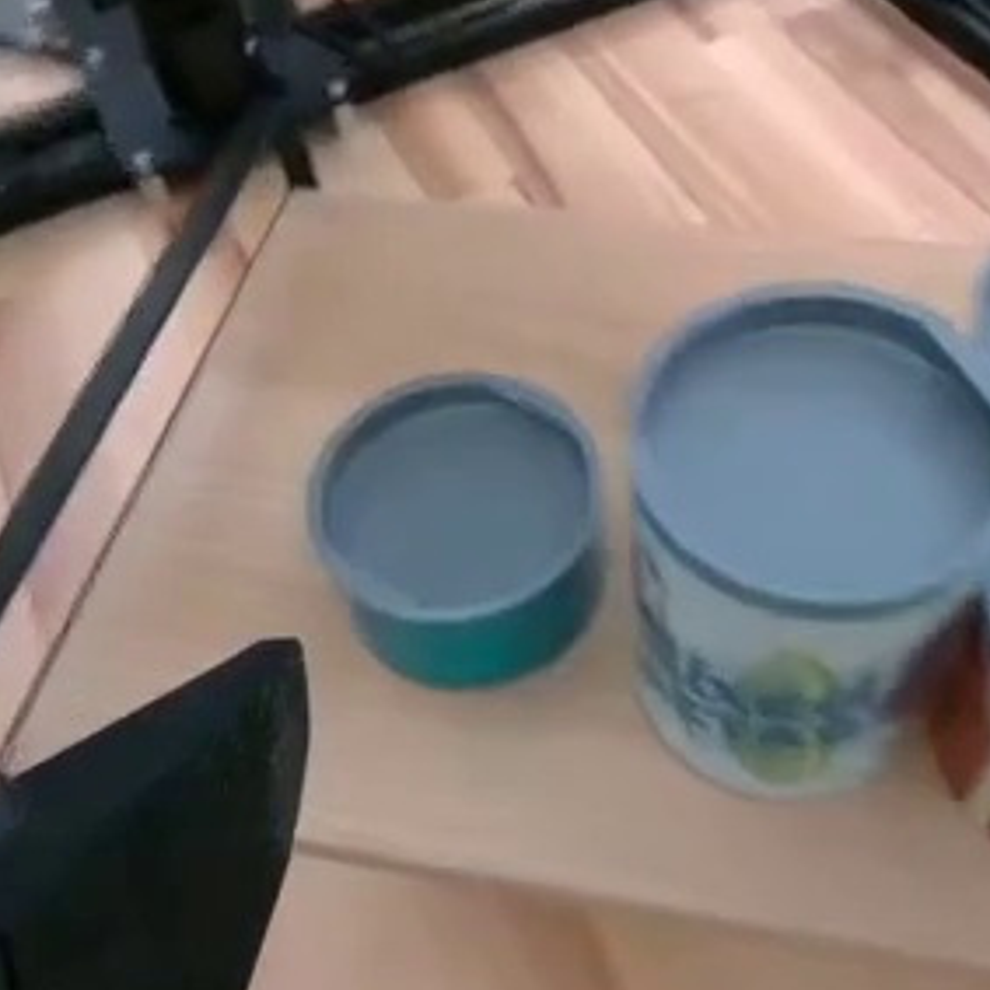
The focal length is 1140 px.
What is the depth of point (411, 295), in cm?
32.7
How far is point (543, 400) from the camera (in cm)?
26.0
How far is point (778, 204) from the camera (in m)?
0.555
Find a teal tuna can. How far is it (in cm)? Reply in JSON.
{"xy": [453, 481], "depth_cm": 25.8}
